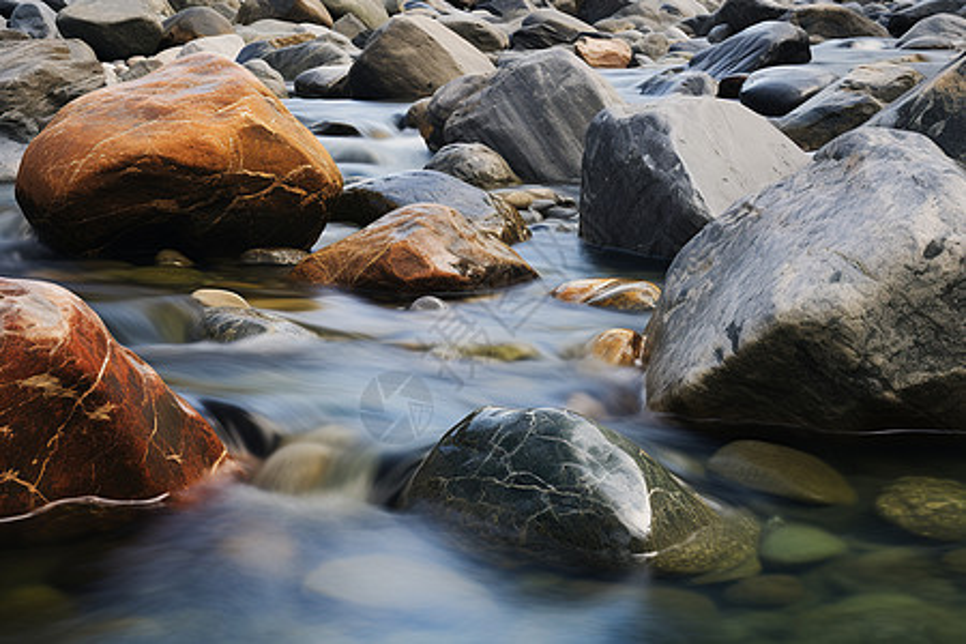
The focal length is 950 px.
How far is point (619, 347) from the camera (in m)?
4.852
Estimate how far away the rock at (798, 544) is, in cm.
295.3
